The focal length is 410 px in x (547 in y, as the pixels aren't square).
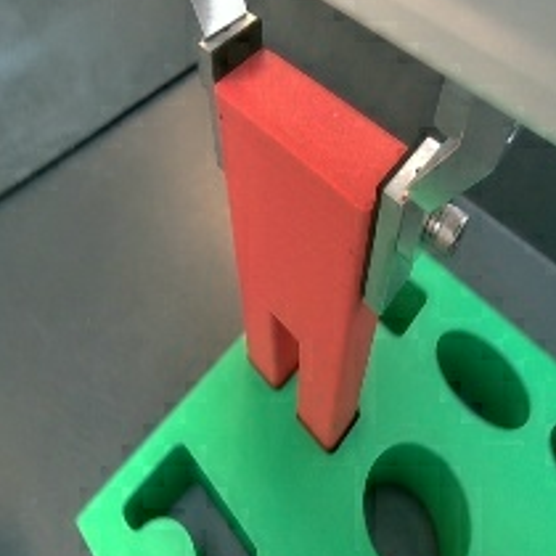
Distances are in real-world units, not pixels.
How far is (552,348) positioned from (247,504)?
242 millimetres

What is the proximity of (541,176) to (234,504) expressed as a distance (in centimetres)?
29.1

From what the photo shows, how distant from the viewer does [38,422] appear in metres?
0.274

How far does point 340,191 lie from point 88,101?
37.9cm

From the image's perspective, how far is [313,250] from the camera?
132mm

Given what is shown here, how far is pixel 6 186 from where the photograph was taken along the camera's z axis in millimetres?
374

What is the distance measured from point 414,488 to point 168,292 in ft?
0.673

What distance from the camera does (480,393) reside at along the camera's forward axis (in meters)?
0.263

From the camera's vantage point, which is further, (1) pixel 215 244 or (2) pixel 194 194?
(2) pixel 194 194

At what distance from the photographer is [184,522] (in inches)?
9.30

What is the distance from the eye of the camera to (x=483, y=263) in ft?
1.100

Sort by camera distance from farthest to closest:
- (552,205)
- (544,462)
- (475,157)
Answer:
(552,205), (544,462), (475,157)

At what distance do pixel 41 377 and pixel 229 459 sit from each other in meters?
0.163

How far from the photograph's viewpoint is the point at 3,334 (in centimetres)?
30.6

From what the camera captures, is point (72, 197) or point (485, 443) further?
point (72, 197)

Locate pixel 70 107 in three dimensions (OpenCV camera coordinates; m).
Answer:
(-0.200, -0.123, 0.402)

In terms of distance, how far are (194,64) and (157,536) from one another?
39.1cm

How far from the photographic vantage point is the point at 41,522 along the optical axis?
244mm

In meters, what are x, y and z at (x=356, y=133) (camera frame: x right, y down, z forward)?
(0.022, -0.031, 0.118)

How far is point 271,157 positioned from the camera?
0.411ft

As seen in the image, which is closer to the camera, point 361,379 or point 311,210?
point 311,210

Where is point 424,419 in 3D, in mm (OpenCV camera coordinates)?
(80, 58, 221)

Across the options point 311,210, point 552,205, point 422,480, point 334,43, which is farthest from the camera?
point 334,43
